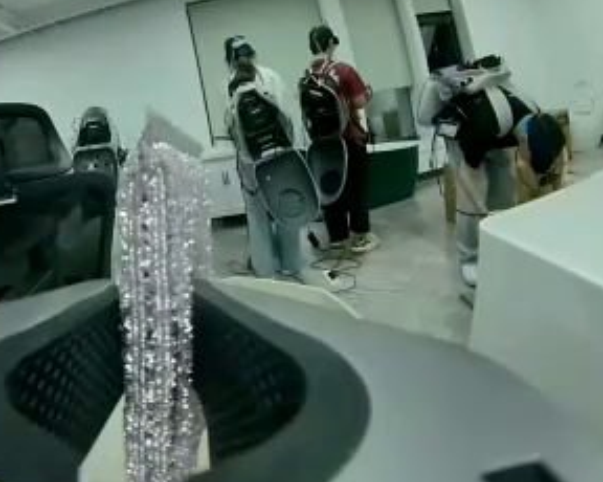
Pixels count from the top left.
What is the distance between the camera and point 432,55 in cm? 370 cm
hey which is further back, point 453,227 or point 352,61 point 352,61
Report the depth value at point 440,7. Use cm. 349 cm
